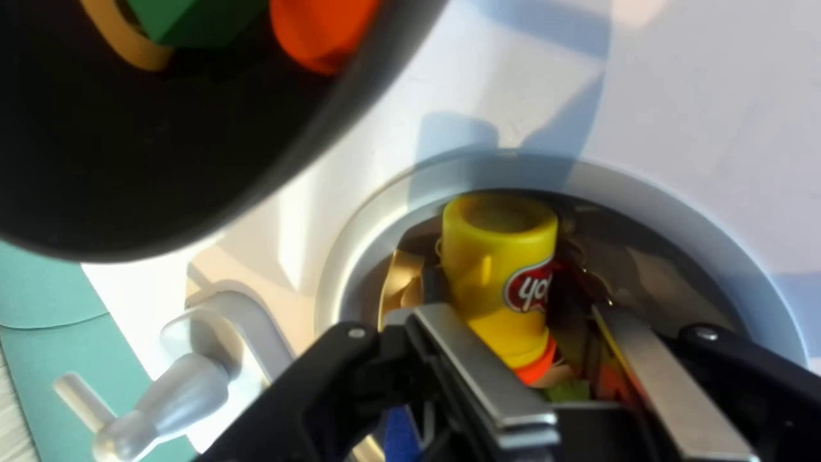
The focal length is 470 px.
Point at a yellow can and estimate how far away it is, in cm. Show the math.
Pixel: (500, 226)
Opposite edges: (446, 276), (549, 284)
Size in pixels = √((549 - 446)² + (284 - 276)²) = 103 px
Real size ≈ 3.2 cm
Depth = focal length · real size / size in pixels = 470 · 3.2 / 103 = 14.6 cm
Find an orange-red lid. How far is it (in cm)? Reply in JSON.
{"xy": [321, 26], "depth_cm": 10.0}
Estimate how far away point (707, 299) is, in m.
0.139
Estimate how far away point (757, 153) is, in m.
0.117
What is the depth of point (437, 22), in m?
0.134
